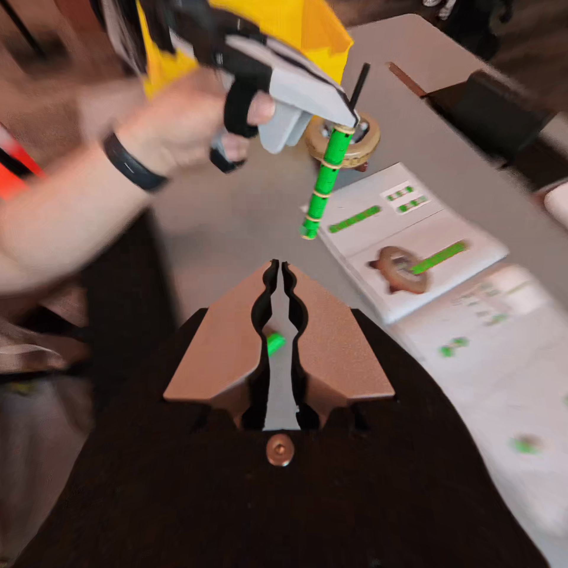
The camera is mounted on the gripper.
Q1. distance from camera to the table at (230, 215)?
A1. About 338 mm.

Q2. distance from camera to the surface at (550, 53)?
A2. About 1702 mm.

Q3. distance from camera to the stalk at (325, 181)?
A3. About 204 mm.

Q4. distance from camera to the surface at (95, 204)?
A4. About 245 mm.

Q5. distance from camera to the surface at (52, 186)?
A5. About 235 mm.

